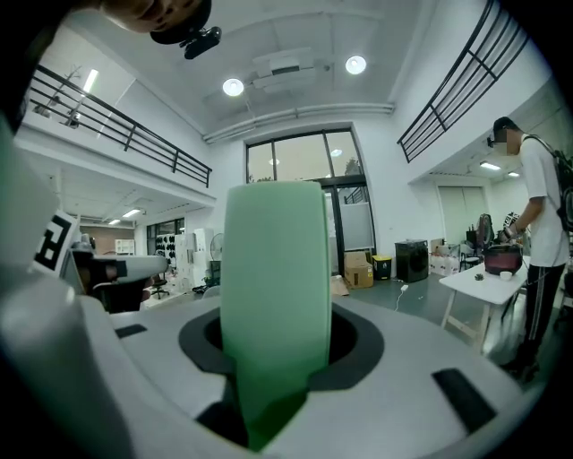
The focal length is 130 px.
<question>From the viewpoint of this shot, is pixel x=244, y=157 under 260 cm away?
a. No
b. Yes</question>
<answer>a. No</answer>
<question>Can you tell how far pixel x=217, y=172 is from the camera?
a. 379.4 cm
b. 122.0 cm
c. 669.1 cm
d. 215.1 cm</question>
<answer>a. 379.4 cm</answer>
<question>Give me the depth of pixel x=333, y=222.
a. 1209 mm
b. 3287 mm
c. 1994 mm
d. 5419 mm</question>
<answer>b. 3287 mm</answer>
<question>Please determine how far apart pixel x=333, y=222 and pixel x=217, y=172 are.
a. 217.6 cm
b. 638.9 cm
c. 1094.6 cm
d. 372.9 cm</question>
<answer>d. 372.9 cm</answer>
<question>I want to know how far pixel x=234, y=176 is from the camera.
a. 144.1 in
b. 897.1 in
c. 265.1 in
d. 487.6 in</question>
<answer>a. 144.1 in</answer>
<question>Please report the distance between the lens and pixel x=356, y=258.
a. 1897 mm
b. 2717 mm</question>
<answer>b. 2717 mm</answer>
